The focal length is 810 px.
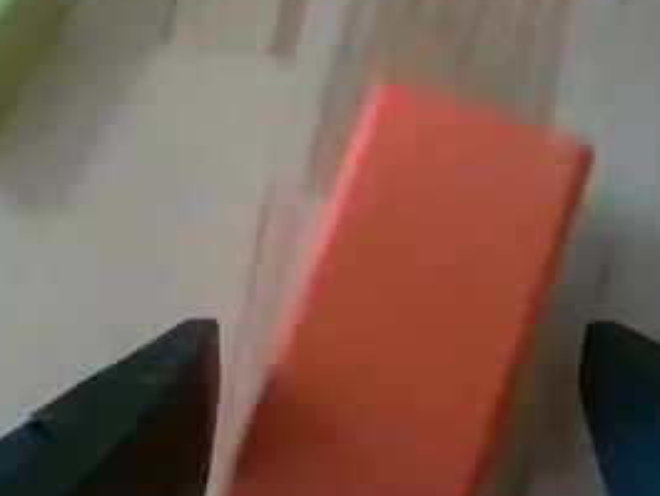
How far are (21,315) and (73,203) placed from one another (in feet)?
0.067

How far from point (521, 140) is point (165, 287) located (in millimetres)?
65

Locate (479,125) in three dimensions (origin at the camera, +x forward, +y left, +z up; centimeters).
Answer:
(9.5, -1.8, 1.5)

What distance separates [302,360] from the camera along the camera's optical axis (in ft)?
0.311

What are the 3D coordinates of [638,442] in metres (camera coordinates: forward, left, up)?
(0.090, -0.035, -0.022)

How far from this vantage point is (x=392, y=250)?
3.74 inches

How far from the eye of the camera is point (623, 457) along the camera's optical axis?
0.309ft

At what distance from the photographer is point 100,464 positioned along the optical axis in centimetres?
6.7

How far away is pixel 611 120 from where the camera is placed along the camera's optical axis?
4.90 inches

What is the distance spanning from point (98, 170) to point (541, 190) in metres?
0.077

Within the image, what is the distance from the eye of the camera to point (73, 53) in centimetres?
14.0

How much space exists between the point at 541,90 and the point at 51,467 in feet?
0.305

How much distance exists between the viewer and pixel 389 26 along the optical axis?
132 mm

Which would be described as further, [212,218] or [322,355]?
[212,218]

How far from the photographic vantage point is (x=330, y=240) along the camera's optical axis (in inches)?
3.79

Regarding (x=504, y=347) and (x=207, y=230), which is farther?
(x=207, y=230)

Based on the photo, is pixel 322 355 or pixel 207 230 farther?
pixel 207 230

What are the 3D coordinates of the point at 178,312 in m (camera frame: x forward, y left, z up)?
(0.131, 0.024, -0.010)

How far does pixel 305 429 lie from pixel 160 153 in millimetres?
61

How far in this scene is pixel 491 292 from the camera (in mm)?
93

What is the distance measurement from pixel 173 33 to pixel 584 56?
6.8 cm
